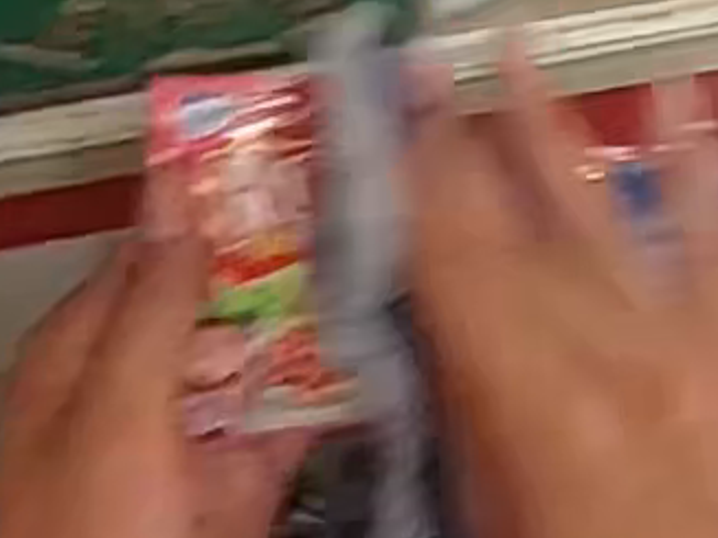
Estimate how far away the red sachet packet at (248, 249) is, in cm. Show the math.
Edges: (223, 73), (268, 432)
Actual size ≈ 8.7 cm
Size in pixels = √((268 − 223)² + (432 − 73)²) = 362 px
Focal length ≈ 1410 px
Depth = focal length × actual size / size in pixels = 1410 × 8.7 / 362 = 33.9 cm
